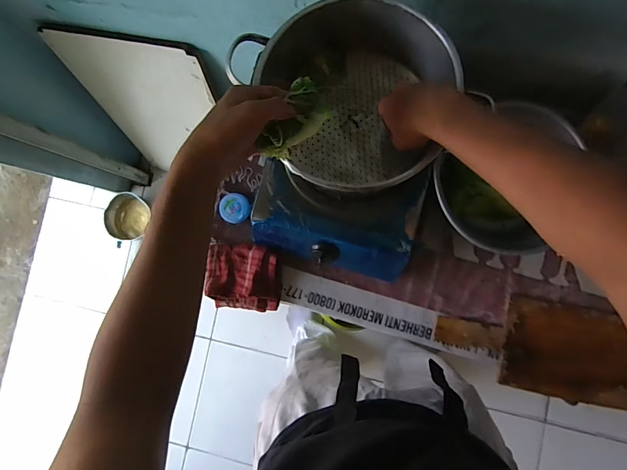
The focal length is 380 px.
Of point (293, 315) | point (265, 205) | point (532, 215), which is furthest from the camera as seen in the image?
point (293, 315)

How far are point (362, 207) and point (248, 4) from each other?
0.41 metres

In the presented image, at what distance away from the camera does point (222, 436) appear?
1455mm

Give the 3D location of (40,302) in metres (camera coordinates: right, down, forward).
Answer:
(-1.130, 0.279, 1.532)

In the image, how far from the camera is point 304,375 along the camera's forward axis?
28.62 inches

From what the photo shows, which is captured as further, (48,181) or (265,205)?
(48,181)

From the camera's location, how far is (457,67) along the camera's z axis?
450 mm

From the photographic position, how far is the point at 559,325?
668 mm

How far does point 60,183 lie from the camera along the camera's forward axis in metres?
1.47

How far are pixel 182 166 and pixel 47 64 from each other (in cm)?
88.7

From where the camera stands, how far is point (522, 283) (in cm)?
68.8

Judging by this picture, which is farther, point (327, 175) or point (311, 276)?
point (311, 276)

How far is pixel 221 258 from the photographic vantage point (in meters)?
0.70

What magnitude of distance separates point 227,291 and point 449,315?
0.41m

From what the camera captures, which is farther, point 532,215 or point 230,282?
point 230,282

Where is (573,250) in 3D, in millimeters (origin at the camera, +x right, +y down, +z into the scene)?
(197, 12, 292)

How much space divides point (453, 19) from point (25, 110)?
977 mm

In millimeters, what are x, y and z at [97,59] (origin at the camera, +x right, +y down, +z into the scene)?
(-518, -420, 866)

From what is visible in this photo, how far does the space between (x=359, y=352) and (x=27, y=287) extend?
51.77 inches

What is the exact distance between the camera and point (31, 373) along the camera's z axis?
1574 millimetres

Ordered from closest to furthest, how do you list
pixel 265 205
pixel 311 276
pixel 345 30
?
pixel 345 30, pixel 265 205, pixel 311 276

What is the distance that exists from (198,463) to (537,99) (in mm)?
1573

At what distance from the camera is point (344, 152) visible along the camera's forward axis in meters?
0.56
